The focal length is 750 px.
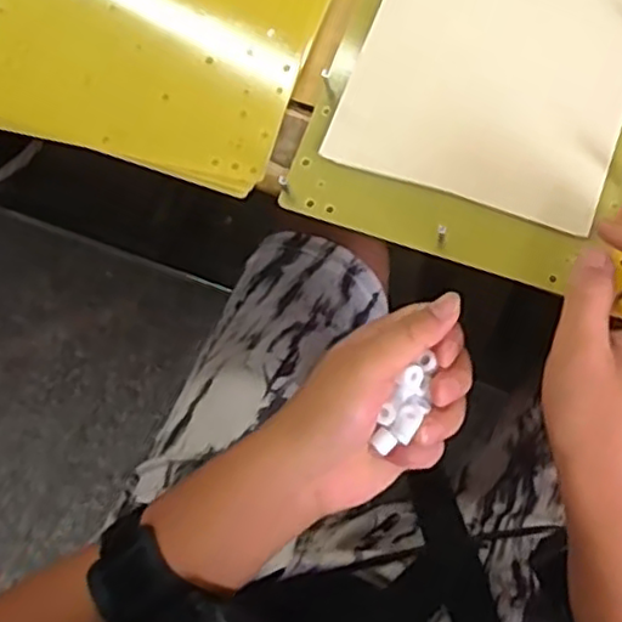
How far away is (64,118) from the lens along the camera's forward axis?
465mm

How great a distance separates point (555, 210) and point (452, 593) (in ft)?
0.85

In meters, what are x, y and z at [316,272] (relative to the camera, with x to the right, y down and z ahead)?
(0.008, -0.033, 0.604)

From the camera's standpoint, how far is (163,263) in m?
1.25

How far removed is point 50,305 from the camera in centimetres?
125.7

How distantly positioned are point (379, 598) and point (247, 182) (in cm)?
26.9

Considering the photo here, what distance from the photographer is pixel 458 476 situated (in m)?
0.62

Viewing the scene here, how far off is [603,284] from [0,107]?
14.49 inches

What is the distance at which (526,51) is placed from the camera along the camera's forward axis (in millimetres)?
434

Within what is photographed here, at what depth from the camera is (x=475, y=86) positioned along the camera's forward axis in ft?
1.43

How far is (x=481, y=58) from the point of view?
1.434 ft

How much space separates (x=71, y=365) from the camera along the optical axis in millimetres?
1255

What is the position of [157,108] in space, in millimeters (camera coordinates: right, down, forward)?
(-88, -123, 458)

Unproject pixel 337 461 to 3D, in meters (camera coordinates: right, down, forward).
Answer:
(0.016, 0.072, 0.381)

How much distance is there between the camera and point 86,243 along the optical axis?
1241 mm
